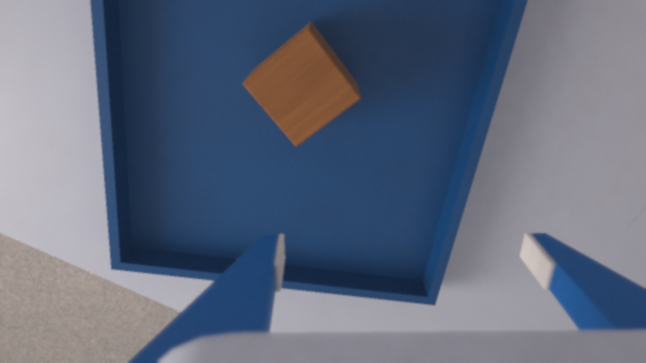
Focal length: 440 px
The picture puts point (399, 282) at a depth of 33.7 cm.
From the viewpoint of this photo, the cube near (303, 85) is 23.5 cm away.
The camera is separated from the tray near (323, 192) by 31.3 cm.
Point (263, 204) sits 31.7 cm from the camera.
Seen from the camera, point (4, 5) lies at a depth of 26.5 cm.
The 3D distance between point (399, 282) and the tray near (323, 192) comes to 9.5 cm.
